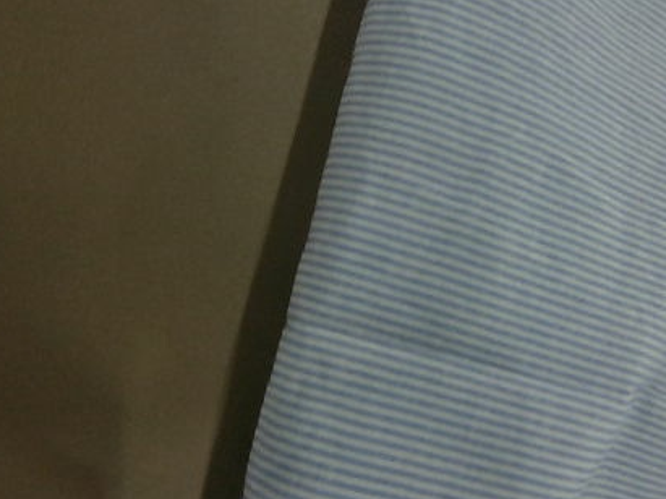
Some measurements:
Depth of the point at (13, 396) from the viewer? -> About 6.5 in from the camera.
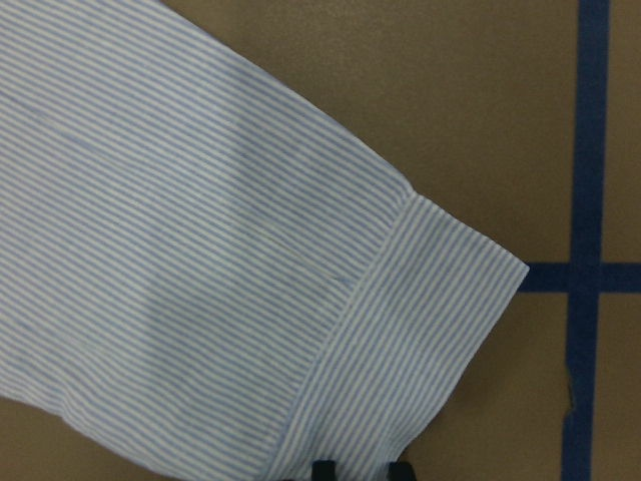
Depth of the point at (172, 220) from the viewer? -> About 6.1 in from the camera.
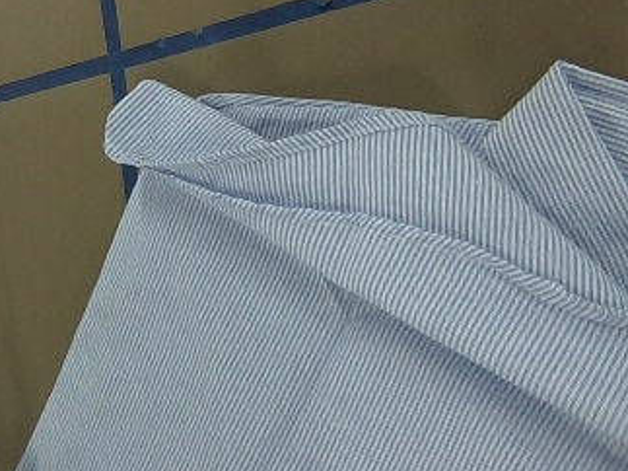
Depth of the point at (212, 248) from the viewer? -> About 17.2 in from the camera.
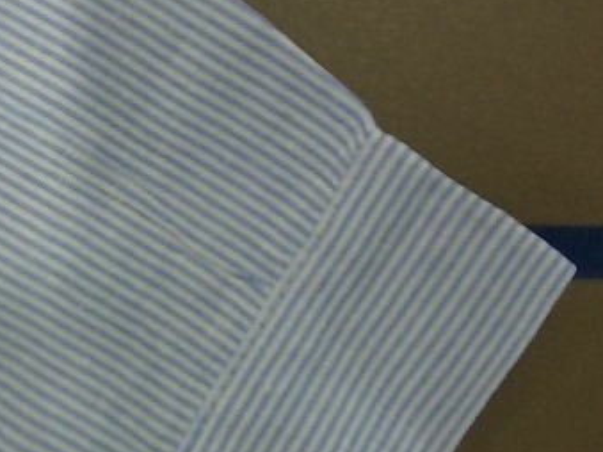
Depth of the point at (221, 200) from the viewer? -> About 6.1 in from the camera.
